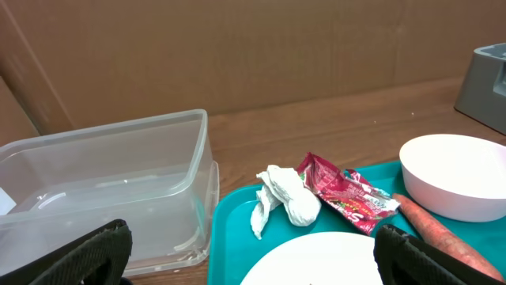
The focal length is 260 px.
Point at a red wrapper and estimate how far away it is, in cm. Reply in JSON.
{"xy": [366, 205], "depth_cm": 27.6}
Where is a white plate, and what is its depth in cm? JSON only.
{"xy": [324, 258], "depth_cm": 24.6}
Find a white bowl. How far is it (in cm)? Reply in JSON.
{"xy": [454, 165], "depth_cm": 31.8}
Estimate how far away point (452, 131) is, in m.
0.42
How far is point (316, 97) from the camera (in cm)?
61.5
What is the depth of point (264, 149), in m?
0.46
